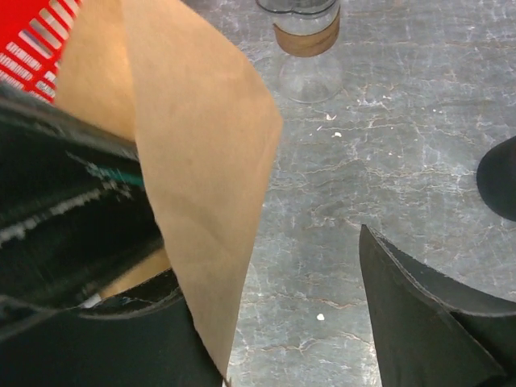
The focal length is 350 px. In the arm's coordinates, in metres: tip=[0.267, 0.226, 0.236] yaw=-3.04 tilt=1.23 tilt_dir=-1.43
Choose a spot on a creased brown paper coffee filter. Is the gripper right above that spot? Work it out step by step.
Creased brown paper coffee filter: at (207, 122)
Spot straight below the gripper: (322, 283)
Offset right in the picture ≈ -0.018 m
Offset up in the picture ≈ 0.016 m
Picture right, in the arm's axes = (cos(yaw), sin(yaw)) = (cos(-3.04), sin(-3.04)) = (-0.995, -0.101)
Picture up, in the arm's axes = (-sin(yaw), cos(yaw)) = (0.101, -0.995)
Move = offset right × picture right + offset up × picture up = -0.018 × (-0.995, -0.101) + 0.016 × (0.101, -0.995) = (0.020, -0.014) m
Goal = tip + move = (0.267, 0.226) + (0.020, -0.014) = (0.287, 0.212) m
Distance to move = √(0.020² + (-0.014)²) = 0.024 m
Lined up (within 0.02 m)? 0.024 ≥ 0.02, so no
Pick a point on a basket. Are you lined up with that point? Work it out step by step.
Basket: at (13, 48)
Spot straight below the gripper: (322, 283)
Offset right in the picture ≈ -0.305 m
Offset up in the picture ≈ 0.225 m
Picture right, in the arm's axes = (cos(yaw), sin(yaw)) = (cos(-3.04), sin(-3.04)) = (-0.995, -0.101)
Picture up, in the arm's axes = (-sin(yaw), cos(yaw)) = (0.101, -0.995)
Move = offset right × picture right + offset up × picture up = -0.305 × (-0.995, -0.101) + 0.225 × (0.101, -0.995) = (0.326, -0.193) m
Goal = tip + move = (0.267, 0.226) + (0.326, -0.193) = (0.593, 0.033) m
Distance to move = √(0.326² + (-0.193)²) = 0.379 m
Lined up (within 0.02 m)? 0.379 ≥ 0.02, so no
